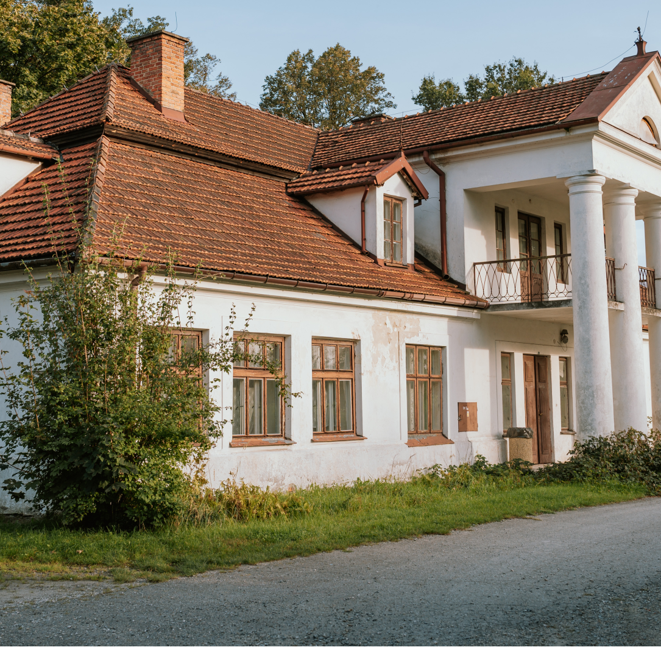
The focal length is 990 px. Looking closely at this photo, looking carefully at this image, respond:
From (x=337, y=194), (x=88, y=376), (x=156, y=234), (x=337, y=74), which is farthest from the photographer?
(x=337, y=74)

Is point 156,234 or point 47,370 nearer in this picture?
point 47,370

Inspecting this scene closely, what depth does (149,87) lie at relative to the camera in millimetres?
19192

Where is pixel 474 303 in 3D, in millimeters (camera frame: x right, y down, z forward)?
(3002, -576, 21147)

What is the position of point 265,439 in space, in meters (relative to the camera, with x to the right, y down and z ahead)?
(-1.04, 1.74, 16.03)

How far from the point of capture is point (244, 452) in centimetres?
1538

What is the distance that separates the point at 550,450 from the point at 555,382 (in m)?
1.68

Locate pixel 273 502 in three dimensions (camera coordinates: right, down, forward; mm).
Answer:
(-790, 2359, 13846)

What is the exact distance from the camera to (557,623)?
7926mm

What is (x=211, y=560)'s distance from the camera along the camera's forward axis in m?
10.5

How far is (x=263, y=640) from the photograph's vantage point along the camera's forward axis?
287 inches

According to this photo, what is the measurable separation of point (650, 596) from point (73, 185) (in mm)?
10200

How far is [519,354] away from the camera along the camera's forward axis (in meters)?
23.4

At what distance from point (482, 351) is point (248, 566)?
12.3 metres

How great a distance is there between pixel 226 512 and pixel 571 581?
5208 millimetres

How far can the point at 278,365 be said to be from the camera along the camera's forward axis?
16.4 meters

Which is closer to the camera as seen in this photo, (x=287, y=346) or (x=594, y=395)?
(x=287, y=346)

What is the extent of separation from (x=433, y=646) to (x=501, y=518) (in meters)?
7.74

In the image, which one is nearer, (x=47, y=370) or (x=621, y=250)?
(x=47, y=370)

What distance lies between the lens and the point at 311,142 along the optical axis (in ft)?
81.8

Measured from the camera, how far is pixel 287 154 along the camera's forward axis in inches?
889

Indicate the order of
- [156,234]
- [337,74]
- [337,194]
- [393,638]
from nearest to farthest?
[393,638]
[156,234]
[337,194]
[337,74]

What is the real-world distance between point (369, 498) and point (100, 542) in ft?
17.8
